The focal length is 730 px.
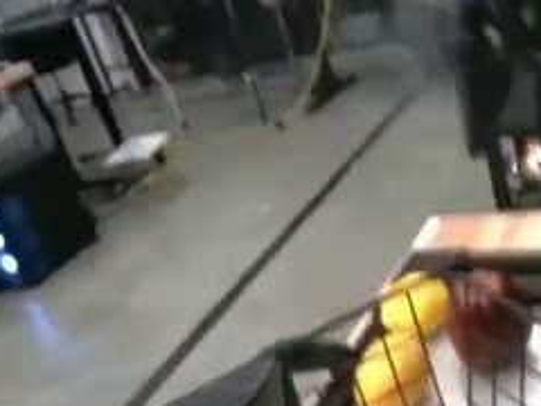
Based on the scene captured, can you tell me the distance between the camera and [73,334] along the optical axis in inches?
115.35

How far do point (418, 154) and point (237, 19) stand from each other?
2.30m

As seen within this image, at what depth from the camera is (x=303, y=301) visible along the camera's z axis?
2600mm

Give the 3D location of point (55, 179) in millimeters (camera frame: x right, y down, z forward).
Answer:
(-989, -101, 3651)

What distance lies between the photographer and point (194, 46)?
572.3cm

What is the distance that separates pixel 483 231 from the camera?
760mm

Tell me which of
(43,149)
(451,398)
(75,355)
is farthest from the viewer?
(43,149)

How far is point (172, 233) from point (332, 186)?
31.61 inches

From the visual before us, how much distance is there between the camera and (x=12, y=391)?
265.8 centimetres

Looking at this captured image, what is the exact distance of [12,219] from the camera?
3.45m

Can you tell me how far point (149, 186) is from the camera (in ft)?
14.55

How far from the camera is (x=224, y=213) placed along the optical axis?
3692 mm

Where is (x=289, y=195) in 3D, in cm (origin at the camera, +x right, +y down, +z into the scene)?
(10.4, -3.5, 362.5)

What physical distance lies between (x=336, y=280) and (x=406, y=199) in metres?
0.67

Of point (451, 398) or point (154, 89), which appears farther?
point (154, 89)

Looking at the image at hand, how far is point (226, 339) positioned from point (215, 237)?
0.95 meters

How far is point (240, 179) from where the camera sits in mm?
4065

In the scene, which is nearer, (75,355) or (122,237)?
(75,355)

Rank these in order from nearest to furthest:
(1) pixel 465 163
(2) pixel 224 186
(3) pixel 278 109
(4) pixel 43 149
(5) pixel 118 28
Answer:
(1) pixel 465 163
(4) pixel 43 149
(2) pixel 224 186
(3) pixel 278 109
(5) pixel 118 28

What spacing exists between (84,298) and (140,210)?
913mm

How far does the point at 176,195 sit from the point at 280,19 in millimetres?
1815

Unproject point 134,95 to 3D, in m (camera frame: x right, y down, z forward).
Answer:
(-1.067, -0.850, 6.247)

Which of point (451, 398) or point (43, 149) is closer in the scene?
point (451, 398)
